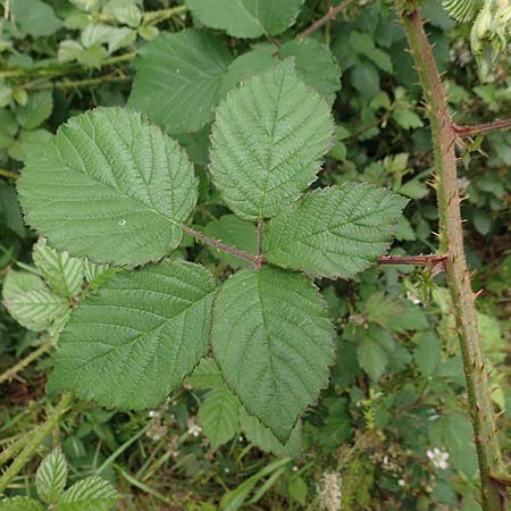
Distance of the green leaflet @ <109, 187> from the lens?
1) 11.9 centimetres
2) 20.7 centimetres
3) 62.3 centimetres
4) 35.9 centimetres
4)
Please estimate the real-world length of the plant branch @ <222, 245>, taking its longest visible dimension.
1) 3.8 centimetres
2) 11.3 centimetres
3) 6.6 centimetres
1)
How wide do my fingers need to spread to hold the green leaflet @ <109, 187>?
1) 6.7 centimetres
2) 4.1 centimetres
1)
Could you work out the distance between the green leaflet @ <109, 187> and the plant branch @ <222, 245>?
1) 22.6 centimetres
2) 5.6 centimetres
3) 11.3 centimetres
2)
